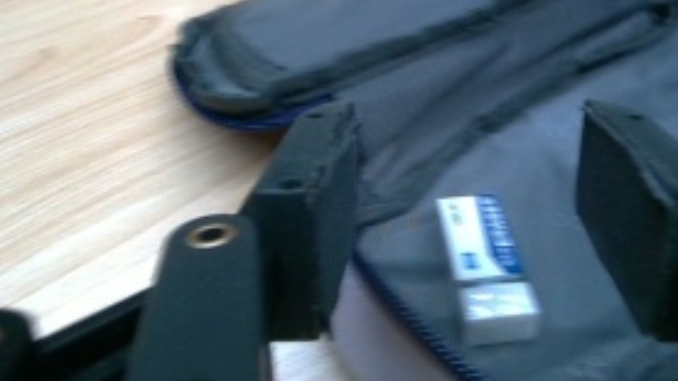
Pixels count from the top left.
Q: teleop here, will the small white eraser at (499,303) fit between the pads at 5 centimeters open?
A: Yes.
